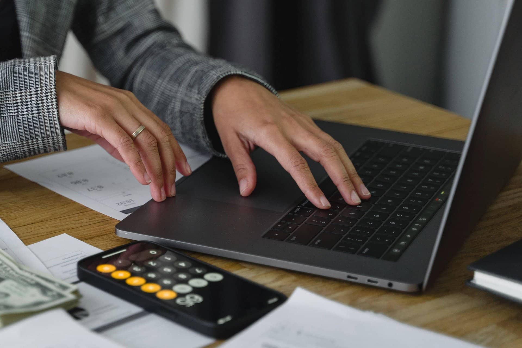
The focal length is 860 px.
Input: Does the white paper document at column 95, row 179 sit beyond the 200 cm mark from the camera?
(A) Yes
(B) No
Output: B
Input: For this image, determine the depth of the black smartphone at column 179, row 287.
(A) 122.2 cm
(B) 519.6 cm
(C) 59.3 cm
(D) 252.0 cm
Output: C
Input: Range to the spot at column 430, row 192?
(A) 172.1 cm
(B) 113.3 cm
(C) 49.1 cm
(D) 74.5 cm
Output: D
